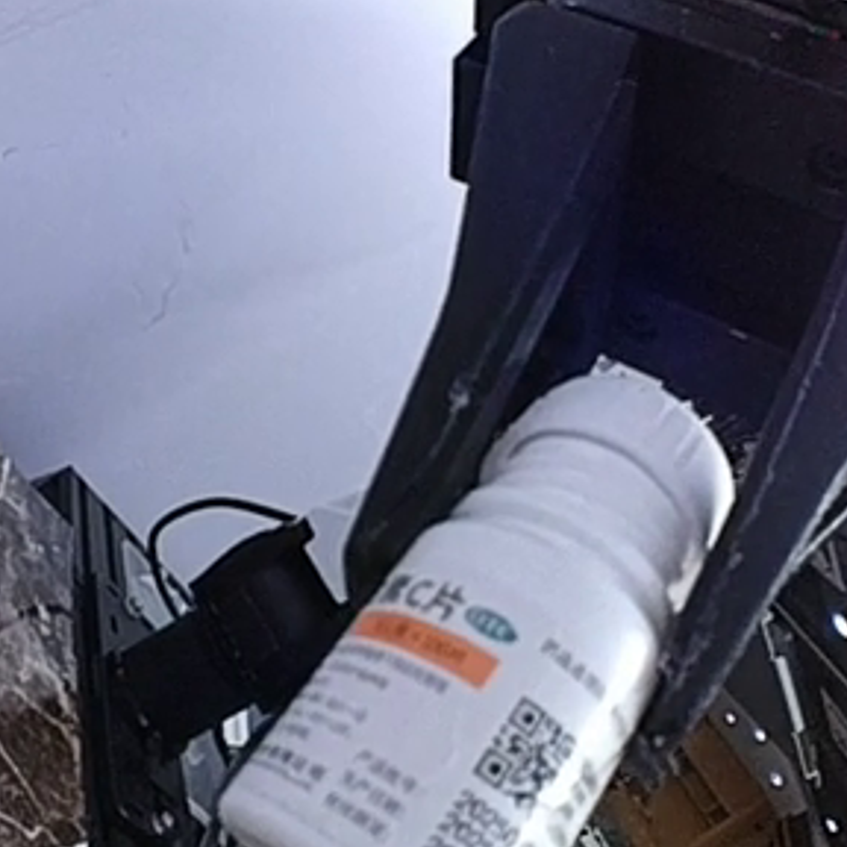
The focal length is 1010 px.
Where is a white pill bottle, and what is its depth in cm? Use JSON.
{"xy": [424, 783], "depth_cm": 8.5}
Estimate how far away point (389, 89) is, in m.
0.641
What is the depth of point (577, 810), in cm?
9.0
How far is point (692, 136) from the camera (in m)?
0.131
